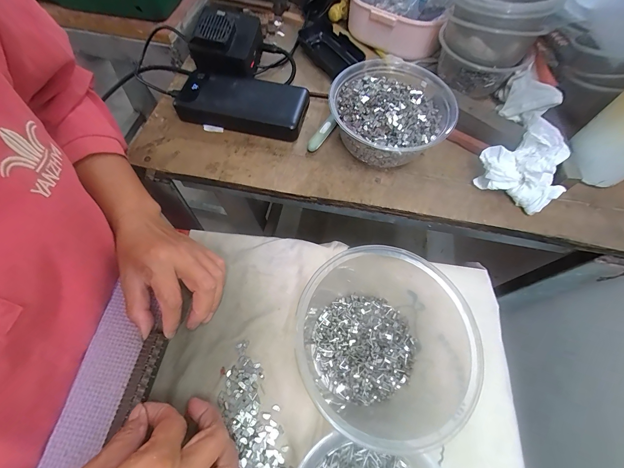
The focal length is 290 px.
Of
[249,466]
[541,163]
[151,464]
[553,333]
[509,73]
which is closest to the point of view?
[151,464]

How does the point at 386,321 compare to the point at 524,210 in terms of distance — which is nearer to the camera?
the point at 386,321

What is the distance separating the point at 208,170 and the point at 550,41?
42.3cm

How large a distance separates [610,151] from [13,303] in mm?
531

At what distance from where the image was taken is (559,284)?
0.40 m

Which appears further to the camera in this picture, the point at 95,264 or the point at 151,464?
the point at 95,264

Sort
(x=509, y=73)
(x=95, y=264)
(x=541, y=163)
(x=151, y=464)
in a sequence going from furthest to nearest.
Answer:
(x=509, y=73) > (x=541, y=163) > (x=95, y=264) > (x=151, y=464)

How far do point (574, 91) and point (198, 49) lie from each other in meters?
0.46

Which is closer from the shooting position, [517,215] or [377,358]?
[377,358]

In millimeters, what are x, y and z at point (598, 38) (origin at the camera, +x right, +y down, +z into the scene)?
(317, -217, 322)

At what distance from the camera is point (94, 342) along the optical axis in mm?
277

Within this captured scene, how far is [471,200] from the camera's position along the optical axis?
331 mm

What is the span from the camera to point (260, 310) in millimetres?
293

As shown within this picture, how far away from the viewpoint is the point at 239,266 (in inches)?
12.42

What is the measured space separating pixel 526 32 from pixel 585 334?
0.39 metres

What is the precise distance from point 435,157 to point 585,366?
363 mm

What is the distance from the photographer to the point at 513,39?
1.063ft

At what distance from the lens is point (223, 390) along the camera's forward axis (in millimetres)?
260

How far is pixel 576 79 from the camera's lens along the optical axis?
33.9 cm

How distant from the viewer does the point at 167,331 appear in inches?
10.43

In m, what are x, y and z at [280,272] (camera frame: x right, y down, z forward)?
(-0.034, 0.041, 0.313)

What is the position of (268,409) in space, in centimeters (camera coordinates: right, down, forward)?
(-3.8, 15.3, 25.4)

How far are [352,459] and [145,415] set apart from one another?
0.537ft
